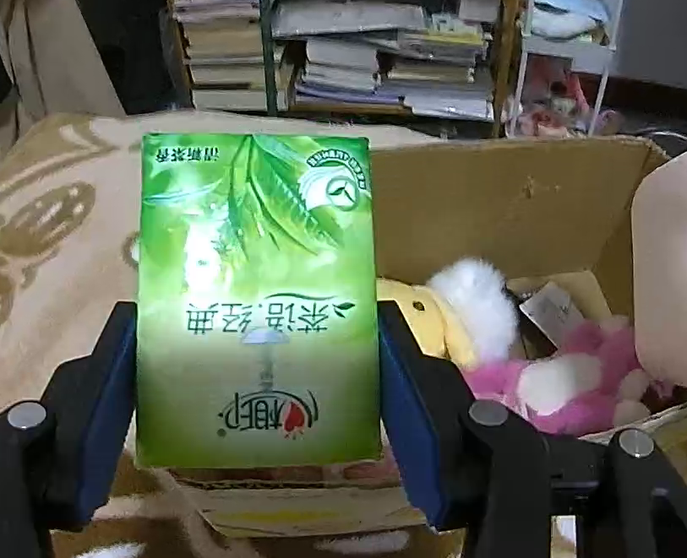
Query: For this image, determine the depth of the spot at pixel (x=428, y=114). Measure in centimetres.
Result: 104
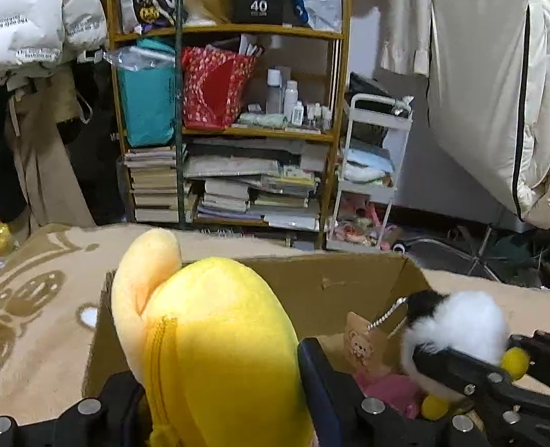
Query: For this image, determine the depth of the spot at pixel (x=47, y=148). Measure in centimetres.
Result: 79
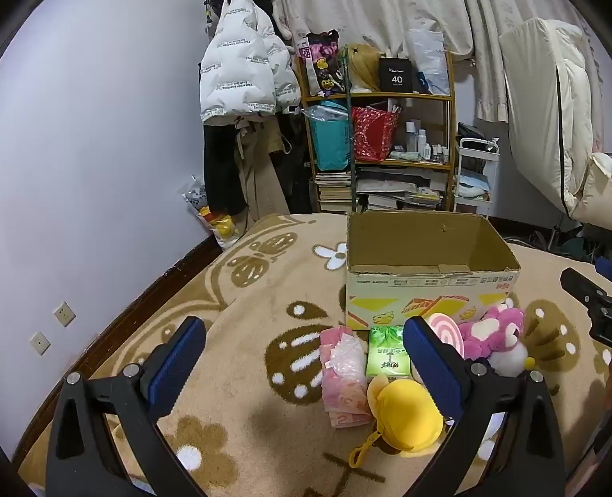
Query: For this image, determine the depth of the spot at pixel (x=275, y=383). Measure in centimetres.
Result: 27
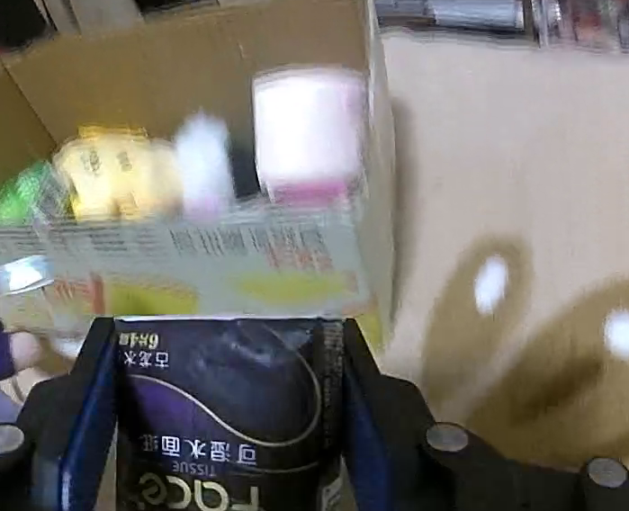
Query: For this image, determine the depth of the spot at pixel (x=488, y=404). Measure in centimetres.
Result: 24
